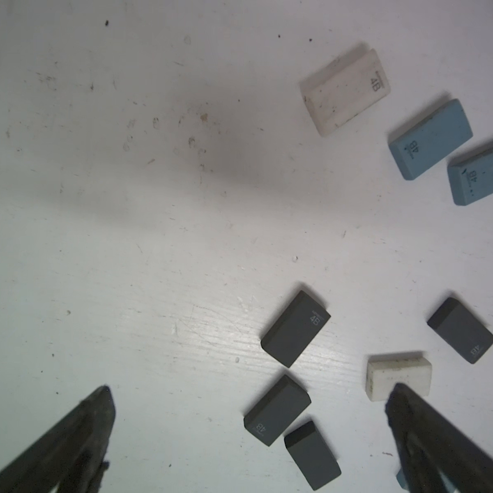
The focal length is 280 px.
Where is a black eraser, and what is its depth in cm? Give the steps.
Pixel: (310, 452)
Edges: (297, 465), (327, 446)
Size in the image = √((327 - 297)² + (465 - 446)²) = 36 px
True size ≈ 2.6 cm
Distance = focal length × true size / size in the image = 280 × 2.6 / 36 = 20.2 cm
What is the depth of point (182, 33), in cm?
15.1
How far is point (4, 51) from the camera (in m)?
0.144
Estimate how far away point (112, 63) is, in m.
0.150
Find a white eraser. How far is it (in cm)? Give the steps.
Pixel: (346, 88)
Edges: (309, 112), (380, 63)
Size in the image = √((380 - 309)² + (112 - 63)²) = 86 px
True size ≈ 4.7 cm
Distance = focal length × true size / size in the image = 280 × 4.7 / 86 = 15.3 cm
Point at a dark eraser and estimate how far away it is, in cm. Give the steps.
Pixel: (286, 401)
Edges: (253, 435), (300, 386)
Size in the image = √((300 - 253)² + (435 - 386)²) = 68 px
True size ≈ 4.6 cm
Distance = focal length × true size / size in the image = 280 × 4.6 / 68 = 18.9 cm
